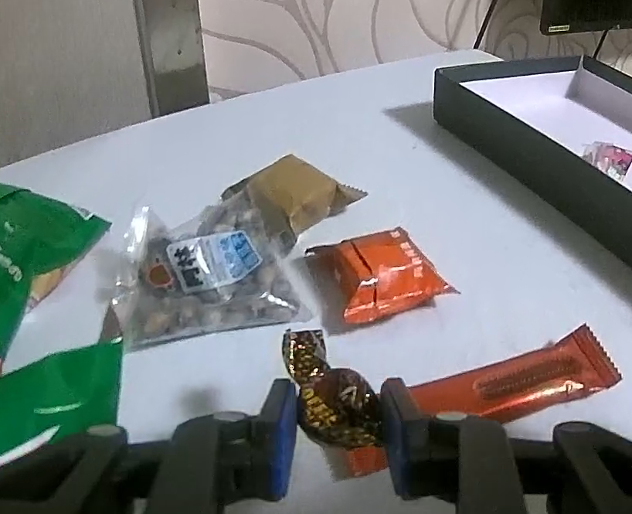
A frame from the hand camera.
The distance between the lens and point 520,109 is 18 in.
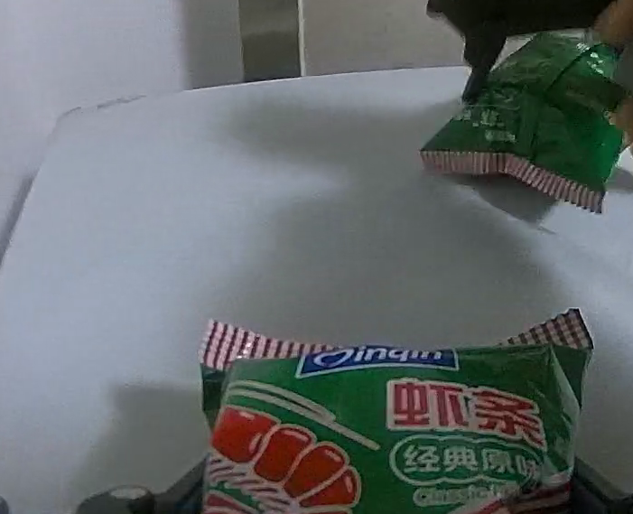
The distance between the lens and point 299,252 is 12 in.
